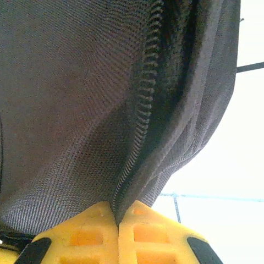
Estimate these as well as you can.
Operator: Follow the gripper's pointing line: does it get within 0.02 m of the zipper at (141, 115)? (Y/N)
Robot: N
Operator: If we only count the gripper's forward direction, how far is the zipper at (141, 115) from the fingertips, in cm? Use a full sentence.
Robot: The fingertips would draw even with the zipper at (141, 115) after a forward move of 0.7 cm.
